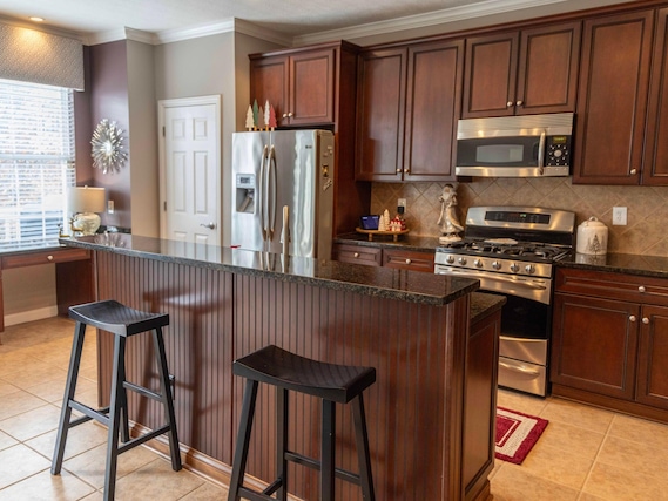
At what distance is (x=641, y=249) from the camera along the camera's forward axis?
11.8ft

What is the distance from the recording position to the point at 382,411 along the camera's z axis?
197 centimetres

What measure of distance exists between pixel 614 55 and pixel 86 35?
14.9ft

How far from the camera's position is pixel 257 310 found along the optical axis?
2268 mm

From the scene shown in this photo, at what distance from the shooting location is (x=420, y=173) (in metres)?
4.16

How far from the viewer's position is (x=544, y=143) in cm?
352

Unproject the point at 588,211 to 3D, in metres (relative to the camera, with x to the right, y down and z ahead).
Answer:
(1.79, -0.27, 3.77)

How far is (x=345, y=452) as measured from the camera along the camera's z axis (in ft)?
6.78

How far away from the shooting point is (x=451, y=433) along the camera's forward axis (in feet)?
5.98

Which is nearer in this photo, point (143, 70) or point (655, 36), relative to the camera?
point (655, 36)

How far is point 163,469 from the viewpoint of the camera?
2.55 metres

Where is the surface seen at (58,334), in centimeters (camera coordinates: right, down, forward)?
(-238, 73, 466)

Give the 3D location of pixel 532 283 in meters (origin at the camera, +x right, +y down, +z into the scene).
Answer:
(1.25, 0.21, 3.37)

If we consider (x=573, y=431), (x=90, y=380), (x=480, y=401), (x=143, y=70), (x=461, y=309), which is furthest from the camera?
(x=143, y=70)

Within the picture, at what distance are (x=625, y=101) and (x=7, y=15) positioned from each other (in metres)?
4.81

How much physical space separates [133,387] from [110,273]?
2.32 ft

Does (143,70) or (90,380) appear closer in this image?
(90,380)

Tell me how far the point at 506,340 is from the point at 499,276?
429 millimetres

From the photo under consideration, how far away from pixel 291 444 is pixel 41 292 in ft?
12.9

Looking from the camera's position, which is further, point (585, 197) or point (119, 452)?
point (585, 197)

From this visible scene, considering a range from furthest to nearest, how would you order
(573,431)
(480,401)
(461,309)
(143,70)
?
1. (143,70)
2. (573,431)
3. (480,401)
4. (461,309)

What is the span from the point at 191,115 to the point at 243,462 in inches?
146

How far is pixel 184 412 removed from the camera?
104 inches
